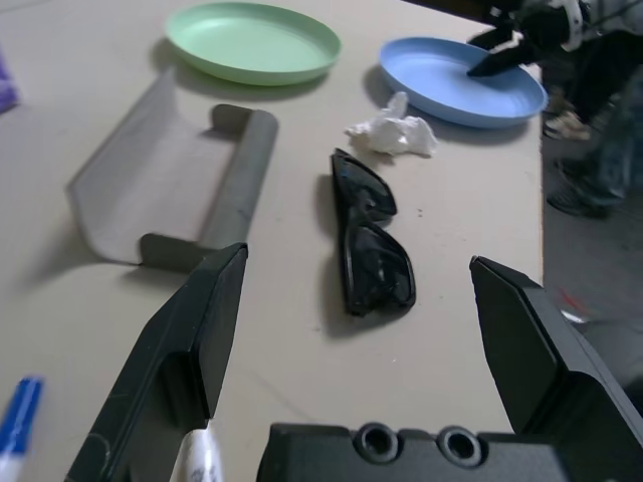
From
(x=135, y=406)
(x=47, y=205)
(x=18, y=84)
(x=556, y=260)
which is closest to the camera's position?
(x=135, y=406)

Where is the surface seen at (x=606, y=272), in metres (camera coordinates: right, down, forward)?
(1.079, 0.108, 1.488)

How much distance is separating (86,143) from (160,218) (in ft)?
0.359

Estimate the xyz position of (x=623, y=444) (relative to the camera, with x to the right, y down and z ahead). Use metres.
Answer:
(0.052, 0.034, 0.068)

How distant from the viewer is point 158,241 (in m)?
0.231

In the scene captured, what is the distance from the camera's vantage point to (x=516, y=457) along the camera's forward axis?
0.056 meters

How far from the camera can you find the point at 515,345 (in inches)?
3.69

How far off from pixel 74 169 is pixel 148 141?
61 mm

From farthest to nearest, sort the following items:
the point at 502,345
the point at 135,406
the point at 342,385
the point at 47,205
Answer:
the point at 47,205 → the point at 342,385 → the point at 502,345 → the point at 135,406

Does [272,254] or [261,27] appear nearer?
[272,254]

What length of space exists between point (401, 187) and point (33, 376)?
0.946 ft

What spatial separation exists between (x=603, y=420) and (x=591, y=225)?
76.31 inches

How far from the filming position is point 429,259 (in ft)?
0.975

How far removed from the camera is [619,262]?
1531 mm

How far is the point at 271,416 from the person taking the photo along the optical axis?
20.3cm

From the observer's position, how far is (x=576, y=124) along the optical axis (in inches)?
83.02

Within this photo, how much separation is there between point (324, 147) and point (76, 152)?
0.204m

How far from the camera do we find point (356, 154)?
1.220ft

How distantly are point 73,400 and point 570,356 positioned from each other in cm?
21.1

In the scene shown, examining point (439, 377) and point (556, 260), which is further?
point (556, 260)

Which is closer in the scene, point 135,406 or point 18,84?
point 135,406

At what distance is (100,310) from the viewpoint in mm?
225

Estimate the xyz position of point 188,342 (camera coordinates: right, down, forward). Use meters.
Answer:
(-0.026, 0.020, 0.078)
